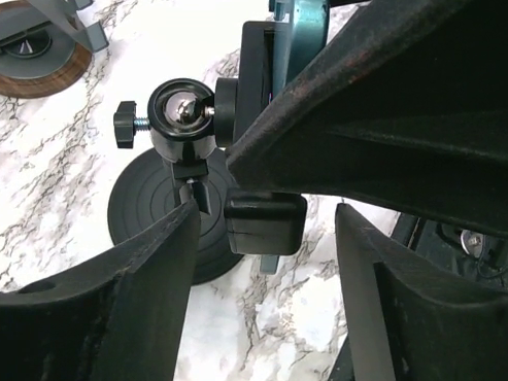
[INFO] the clamp stand seen at [28, 47] distance from fingertips: 28.2 cm
